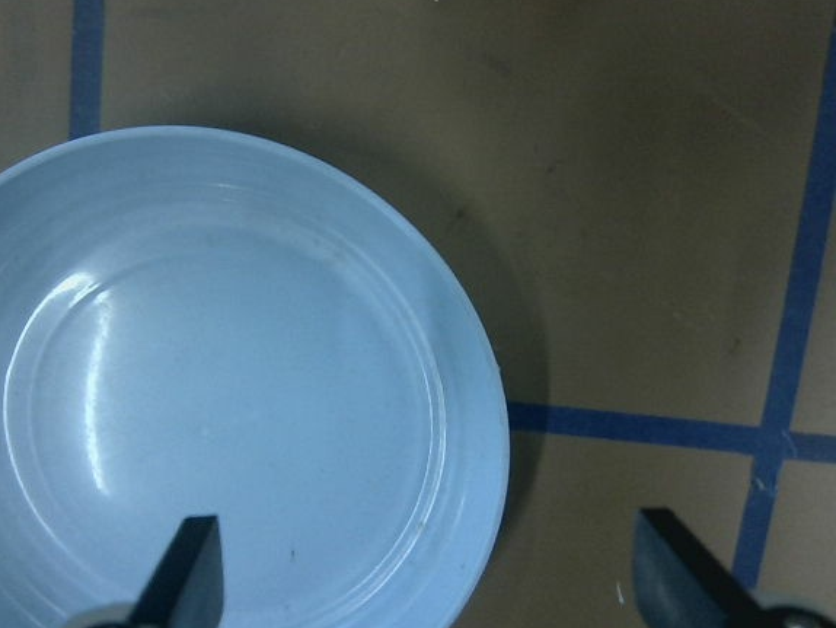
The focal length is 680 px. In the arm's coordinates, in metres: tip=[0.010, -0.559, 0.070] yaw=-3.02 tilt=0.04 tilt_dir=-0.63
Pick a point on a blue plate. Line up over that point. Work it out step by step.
Blue plate: pixel (168, 325)
Going straight down, the gripper lands at: (414, 440)
Offset right in the picture ≈ -0.080 m
Offset up in the picture ≈ 0.040 m
Picture right, in the arm's axes = (cos(yaw), sin(yaw)) = (cos(-3.02), sin(-3.02)) = (-0.993, -0.121)
Picture up, in the arm's axes = (-sin(yaw), cos(yaw)) = (0.121, -0.993)
Move = offset right * picture right + offset up * picture up = -0.080 * (-0.993, -0.121) + 0.040 * (0.121, -0.993) = (0.084, -0.030) m
New position = tip + move = (0.010, -0.559) + (0.084, -0.030) = (0.094, -0.589) m
Length of the move = sqrt(0.084^2 + (-0.030)^2) = 0.089 m
Already lined up (within 0.02 m)? 0.089 >= 0.02, so no
